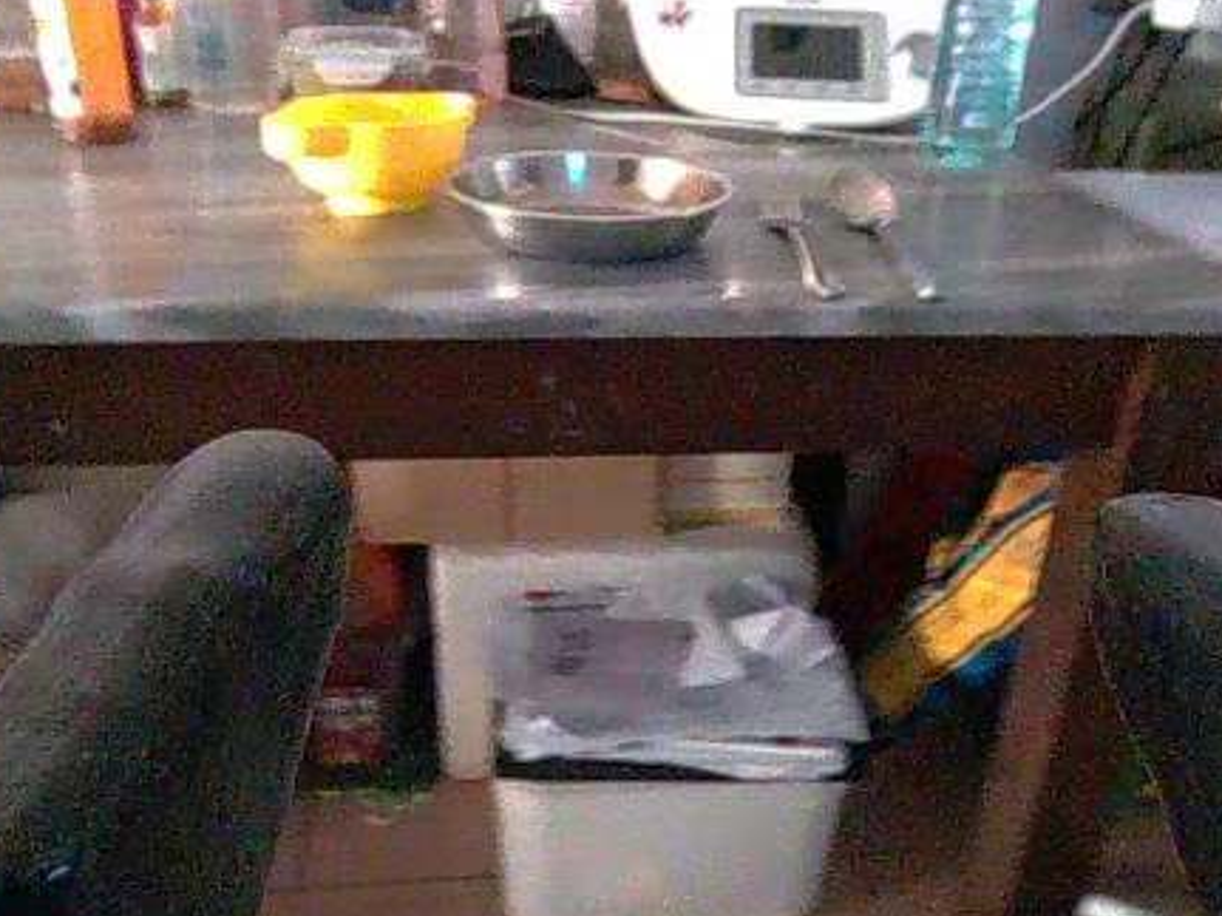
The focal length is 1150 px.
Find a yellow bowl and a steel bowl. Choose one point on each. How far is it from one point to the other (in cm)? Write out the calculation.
Yellow bowl: at (372, 151), depth ~ 62.3 cm
Steel bowl: at (599, 194), depth ~ 68.0 cm
Difference across the image ~ 12.1 cm
Depth difference = 68.0 - 62.3 = 5.7 cm
Distance = sqrt(difference across the image**2 + depth difference**2) = sqrt(12.1**2 + 5.7**2) = 13.4 cm
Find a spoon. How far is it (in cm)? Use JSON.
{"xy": [863, 194], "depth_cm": 70.6}
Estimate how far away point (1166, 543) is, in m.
0.093
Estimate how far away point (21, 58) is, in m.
0.879
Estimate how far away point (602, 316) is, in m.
0.542
